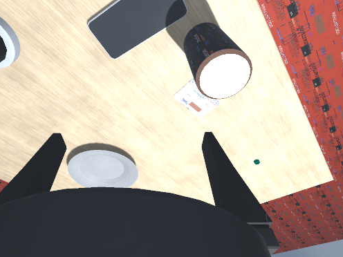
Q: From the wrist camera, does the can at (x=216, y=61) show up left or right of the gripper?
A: right
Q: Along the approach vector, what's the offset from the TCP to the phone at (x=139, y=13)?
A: 25.0 centimetres
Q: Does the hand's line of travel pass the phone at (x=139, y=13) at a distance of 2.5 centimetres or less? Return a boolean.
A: true
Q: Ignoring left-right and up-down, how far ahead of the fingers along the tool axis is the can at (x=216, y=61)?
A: 13.6 centimetres
